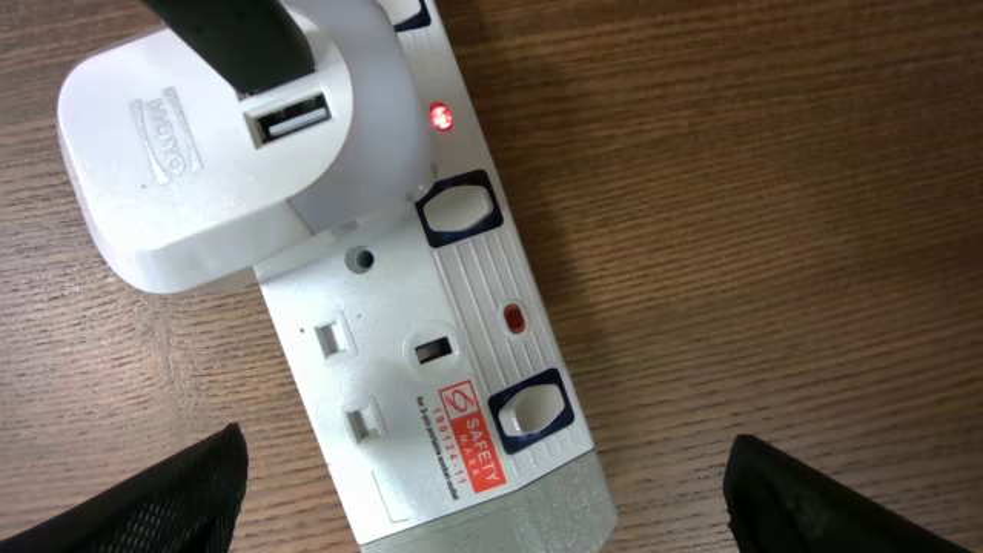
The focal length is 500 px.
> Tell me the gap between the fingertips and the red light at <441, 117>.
0.077 m
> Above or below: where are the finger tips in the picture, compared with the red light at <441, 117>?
below
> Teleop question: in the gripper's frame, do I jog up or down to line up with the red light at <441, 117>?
up
